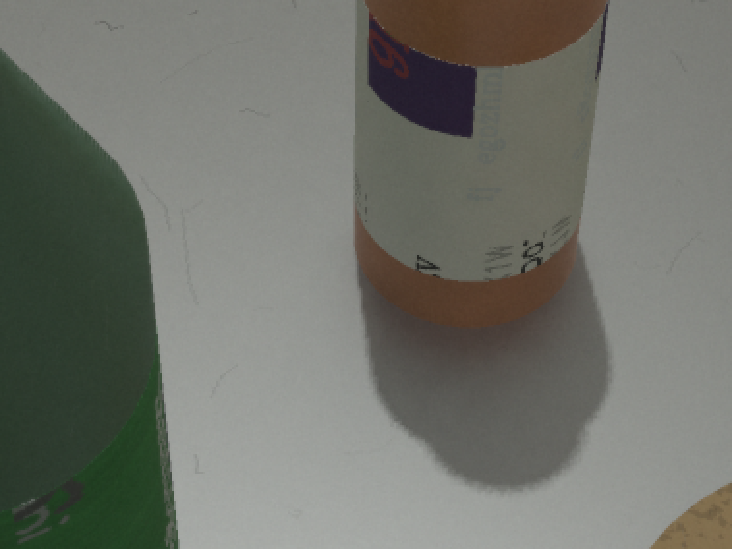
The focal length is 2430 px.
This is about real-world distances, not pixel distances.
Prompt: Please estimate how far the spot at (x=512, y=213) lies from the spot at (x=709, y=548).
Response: approx. 7.2 centimeters

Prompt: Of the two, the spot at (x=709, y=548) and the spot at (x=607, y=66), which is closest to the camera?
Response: the spot at (x=709, y=548)

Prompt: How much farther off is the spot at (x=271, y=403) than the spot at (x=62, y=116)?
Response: approx. 15.4 centimeters

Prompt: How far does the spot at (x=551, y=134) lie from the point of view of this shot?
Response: approx. 44.2 centimeters

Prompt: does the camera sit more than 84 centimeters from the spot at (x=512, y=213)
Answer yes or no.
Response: no

